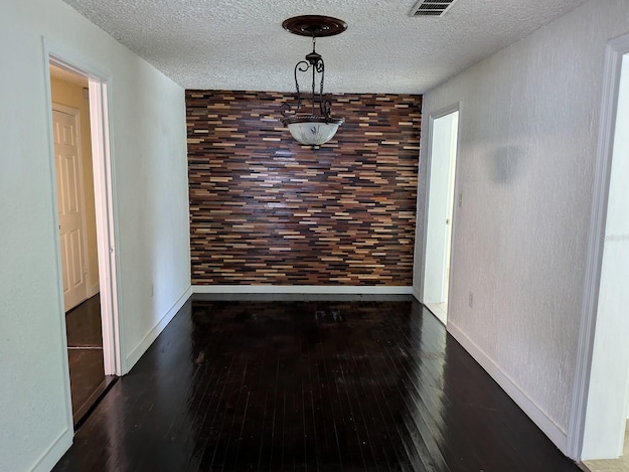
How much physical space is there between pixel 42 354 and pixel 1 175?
34.7 inches

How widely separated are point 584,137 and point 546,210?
490mm

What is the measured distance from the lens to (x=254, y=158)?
17.6 feet

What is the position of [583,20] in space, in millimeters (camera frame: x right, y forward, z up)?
(1395, 2339, 1118)

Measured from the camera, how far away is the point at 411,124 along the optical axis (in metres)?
5.38

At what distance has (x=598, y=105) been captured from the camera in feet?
7.28

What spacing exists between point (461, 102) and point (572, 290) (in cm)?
224

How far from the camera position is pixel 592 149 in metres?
2.26

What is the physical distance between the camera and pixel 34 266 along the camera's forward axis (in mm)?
2102

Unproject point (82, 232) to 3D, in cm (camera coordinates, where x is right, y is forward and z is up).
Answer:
(-264, 513, 3)

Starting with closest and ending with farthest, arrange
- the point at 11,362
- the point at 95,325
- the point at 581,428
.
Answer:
the point at 11,362 < the point at 581,428 < the point at 95,325

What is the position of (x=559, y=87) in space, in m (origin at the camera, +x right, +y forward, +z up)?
(1.39, 2.56, 0.85)

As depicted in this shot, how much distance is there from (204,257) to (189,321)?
1183mm

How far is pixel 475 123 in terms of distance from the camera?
375cm

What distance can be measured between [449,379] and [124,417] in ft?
7.29

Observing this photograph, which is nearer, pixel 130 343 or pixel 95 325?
pixel 130 343

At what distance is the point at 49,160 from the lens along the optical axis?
2.24 m

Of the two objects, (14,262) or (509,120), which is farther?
(509,120)

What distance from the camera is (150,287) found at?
390cm

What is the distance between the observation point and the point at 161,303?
14.0 feet

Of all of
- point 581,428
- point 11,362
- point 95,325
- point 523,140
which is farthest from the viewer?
point 95,325

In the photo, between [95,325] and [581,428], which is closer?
[581,428]

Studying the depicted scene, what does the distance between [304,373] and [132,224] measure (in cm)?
173
